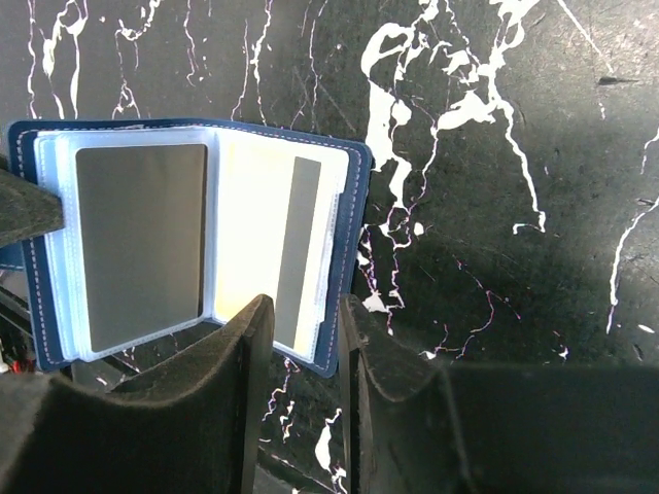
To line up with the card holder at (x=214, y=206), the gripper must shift left.
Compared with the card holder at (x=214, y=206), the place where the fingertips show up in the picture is lower.
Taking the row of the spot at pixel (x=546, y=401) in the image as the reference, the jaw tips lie above it.
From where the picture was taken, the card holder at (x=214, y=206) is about 8 inches away.
